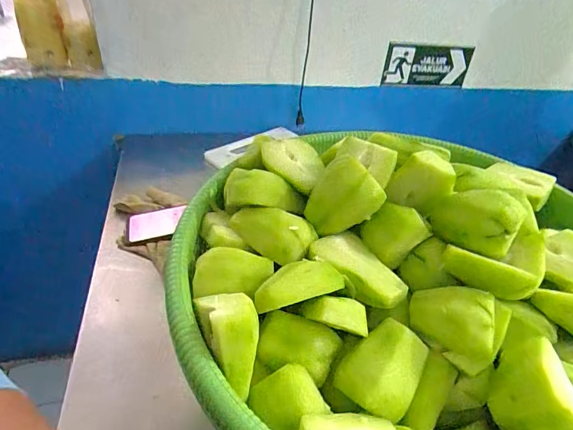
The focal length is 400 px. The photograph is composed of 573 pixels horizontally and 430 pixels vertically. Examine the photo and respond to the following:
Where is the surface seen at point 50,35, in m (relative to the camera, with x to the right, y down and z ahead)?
(-0.536, -0.409, 0.944)

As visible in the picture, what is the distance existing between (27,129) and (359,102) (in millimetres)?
818

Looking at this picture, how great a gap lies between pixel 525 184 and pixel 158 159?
2.911ft

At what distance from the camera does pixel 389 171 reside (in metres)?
0.40

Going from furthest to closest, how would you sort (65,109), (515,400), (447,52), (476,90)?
(476,90) > (447,52) > (65,109) > (515,400)

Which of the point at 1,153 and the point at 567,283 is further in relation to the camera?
the point at 1,153

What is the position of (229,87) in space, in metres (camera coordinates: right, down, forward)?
(-0.139, -0.311, 0.990)

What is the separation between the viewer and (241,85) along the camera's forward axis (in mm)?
970

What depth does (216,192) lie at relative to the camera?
440mm

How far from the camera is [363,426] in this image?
11.22 inches

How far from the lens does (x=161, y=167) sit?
3.644 feet

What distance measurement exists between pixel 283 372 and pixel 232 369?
0.137 feet

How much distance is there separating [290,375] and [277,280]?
2.87 inches

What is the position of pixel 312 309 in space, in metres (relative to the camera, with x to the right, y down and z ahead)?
(0.021, 0.078, 0.330)

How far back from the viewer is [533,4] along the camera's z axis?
3.282 feet

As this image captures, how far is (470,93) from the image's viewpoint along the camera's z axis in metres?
1.18

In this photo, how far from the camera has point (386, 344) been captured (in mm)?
320

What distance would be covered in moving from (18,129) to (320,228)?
0.87 meters

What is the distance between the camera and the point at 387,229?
0.38 metres

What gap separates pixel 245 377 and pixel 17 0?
3.076 feet

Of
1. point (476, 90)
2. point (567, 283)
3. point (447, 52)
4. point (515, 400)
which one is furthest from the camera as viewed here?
point (476, 90)

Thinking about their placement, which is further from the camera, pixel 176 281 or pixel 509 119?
pixel 509 119
